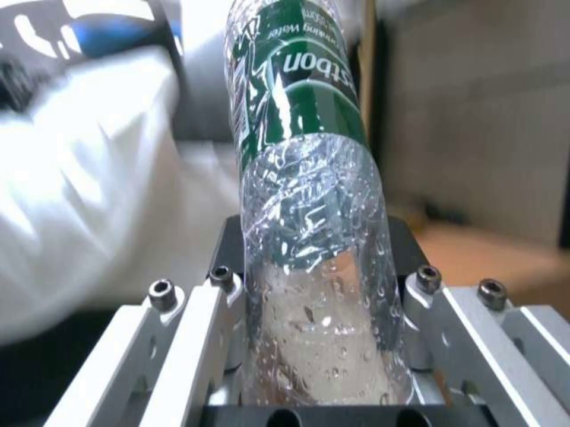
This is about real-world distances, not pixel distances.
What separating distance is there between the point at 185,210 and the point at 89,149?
190 millimetres

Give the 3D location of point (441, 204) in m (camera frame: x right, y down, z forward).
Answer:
(0.297, -0.010, 0.550)

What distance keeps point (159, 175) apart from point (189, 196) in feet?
0.204

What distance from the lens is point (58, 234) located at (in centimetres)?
41.5

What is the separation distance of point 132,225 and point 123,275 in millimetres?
71

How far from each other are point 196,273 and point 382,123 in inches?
19.19

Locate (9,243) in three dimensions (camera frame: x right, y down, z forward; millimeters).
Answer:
(-373, 32, 386)

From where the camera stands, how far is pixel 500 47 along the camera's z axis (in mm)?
447

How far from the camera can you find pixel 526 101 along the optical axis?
1.377 feet

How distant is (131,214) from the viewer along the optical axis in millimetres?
497

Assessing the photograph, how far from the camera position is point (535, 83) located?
410 millimetres

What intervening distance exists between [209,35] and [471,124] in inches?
19.02

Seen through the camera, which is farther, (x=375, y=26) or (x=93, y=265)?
(x=375, y=26)

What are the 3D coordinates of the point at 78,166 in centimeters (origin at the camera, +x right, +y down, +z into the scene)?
(-28.0, -4.5, 38.5)

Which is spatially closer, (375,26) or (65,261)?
(65,261)

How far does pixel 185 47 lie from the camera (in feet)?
1.699

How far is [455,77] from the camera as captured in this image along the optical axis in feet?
1.683

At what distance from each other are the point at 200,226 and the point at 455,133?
494 mm

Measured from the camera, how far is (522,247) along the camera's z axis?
0.424 m

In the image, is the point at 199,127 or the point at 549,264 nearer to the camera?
the point at 549,264

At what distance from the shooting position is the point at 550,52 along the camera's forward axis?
0.393 metres
